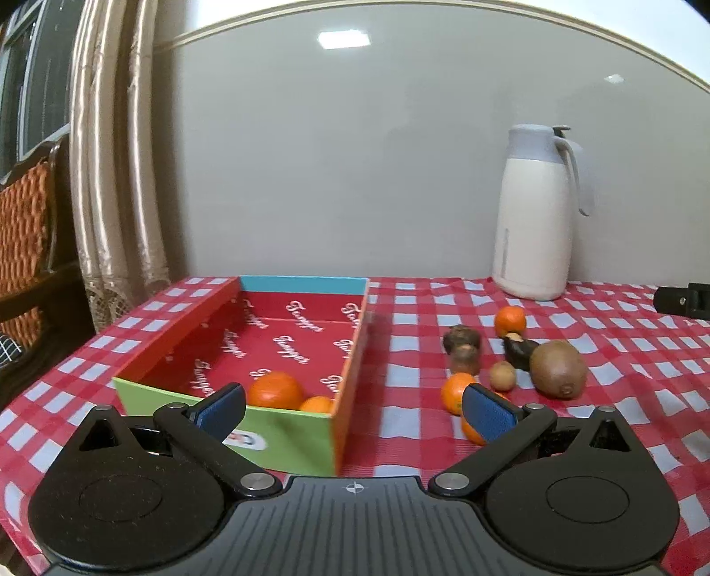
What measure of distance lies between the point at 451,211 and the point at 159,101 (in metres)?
0.668

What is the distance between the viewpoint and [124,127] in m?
0.477

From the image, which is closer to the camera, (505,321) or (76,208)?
(505,321)

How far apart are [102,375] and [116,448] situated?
31.9 cm

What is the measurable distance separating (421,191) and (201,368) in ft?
1.482

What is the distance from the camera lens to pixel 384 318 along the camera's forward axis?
418mm

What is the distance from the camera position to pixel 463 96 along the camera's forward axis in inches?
18.69

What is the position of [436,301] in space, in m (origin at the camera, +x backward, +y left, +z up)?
(-0.461, -0.116, 0.005)

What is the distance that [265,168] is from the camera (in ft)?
1.879

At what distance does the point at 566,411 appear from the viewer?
9.09 inches

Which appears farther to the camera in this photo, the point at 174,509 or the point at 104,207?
the point at 104,207

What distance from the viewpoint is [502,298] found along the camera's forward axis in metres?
0.445

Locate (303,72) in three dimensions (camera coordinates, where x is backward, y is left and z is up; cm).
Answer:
(-49.5, 9.4, 42.7)

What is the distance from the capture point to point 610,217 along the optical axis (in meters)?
0.499

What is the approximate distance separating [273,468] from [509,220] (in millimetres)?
444

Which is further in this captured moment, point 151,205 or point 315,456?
point 151,205

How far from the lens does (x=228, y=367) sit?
313 mm

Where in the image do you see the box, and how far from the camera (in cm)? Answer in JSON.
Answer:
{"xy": [284, 437], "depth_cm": 17.8}
